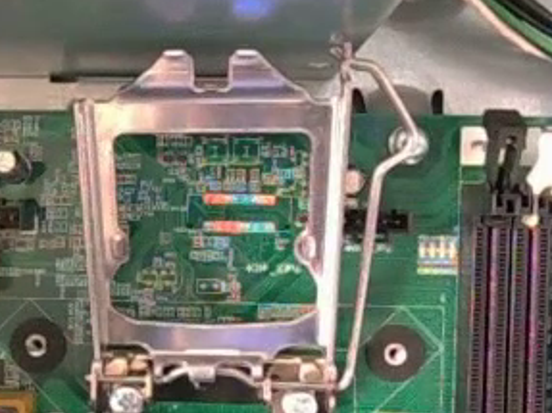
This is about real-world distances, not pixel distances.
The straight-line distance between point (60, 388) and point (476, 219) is 9.2 centimetres.
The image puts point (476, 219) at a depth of 15.8 centimetres.
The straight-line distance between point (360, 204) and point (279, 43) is 3.7 centimetres.
